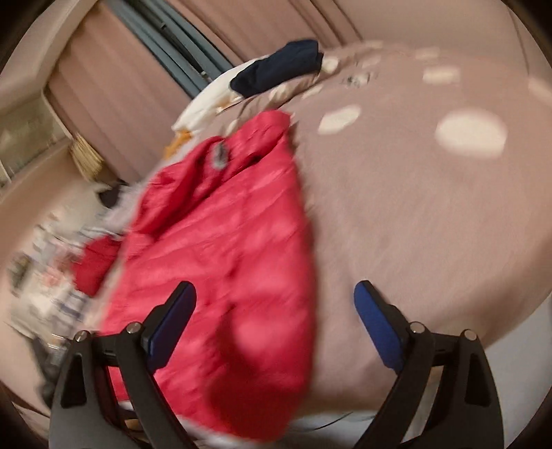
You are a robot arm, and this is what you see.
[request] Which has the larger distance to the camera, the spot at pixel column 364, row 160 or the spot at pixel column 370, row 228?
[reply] The spot at pixel column 364, row 160, by depth.
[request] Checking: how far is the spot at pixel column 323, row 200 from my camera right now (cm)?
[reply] Its depth is about 16.6 cm.
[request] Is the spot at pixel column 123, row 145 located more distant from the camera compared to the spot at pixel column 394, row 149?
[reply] yes
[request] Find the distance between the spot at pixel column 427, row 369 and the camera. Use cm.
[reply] I'd estimate 4.2 cm.
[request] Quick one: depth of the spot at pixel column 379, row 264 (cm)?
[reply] Roughly 10.8 cm.
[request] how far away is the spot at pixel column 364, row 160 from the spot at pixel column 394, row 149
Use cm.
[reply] About 2.9 cm.
